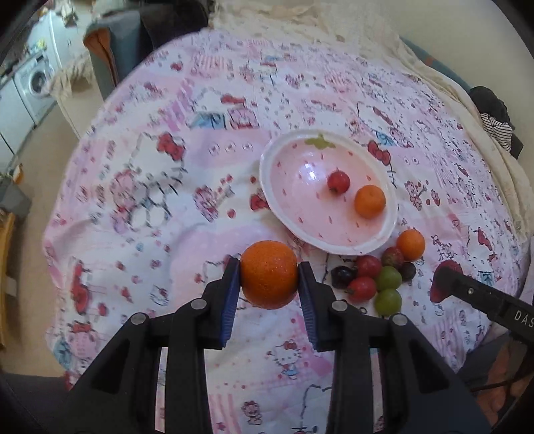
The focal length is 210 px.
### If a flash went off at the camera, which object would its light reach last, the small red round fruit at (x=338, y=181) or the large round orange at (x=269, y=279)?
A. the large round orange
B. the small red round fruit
B.

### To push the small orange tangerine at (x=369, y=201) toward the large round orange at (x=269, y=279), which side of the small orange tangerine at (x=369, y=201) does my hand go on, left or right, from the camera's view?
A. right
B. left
A.

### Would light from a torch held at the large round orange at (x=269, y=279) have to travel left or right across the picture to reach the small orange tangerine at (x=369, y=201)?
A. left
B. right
B.

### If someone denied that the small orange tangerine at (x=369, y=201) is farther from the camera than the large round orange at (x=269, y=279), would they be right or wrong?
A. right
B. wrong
B.

